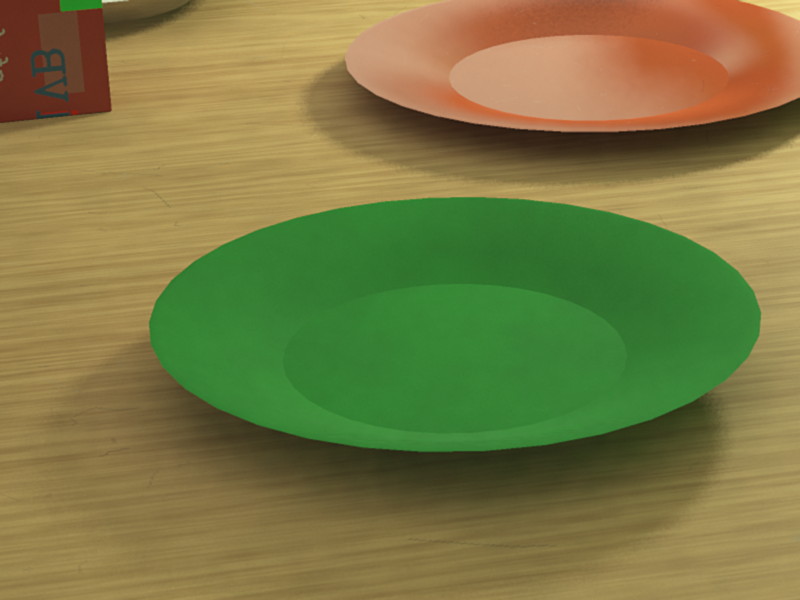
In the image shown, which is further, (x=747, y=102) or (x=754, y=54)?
(x=754, y=54)

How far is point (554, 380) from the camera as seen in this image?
0.671 metres

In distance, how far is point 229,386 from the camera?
2.128 ft

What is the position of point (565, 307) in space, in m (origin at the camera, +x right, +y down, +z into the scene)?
(0.060, 0.003, 0.725)

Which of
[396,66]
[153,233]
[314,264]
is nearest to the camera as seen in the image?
[314,264]

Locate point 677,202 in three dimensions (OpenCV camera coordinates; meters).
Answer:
(0.115, -0.041, 0.828)

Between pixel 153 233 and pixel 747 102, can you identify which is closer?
pixel 153 233

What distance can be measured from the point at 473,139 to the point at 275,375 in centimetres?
26.1

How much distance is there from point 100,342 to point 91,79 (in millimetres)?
262

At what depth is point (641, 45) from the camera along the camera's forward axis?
3.338 feet

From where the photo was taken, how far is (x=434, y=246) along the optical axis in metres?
0.761

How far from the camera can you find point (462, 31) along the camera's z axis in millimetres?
1029

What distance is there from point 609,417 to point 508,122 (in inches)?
11.16

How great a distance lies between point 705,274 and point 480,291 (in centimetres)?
8.4

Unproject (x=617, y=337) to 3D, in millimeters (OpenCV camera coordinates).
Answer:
(77, 13, 700)

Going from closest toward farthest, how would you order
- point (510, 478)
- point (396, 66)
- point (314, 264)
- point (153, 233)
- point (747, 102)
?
point (510, 478), point (314, 264), point (153, 233), point (747, 102), point (396, 66)

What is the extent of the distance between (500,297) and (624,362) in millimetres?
70

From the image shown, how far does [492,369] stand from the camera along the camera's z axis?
680 mm

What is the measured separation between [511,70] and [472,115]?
0.325ft

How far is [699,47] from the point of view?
3.309 ft

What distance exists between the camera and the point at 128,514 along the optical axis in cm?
60.5

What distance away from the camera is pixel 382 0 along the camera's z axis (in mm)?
1124
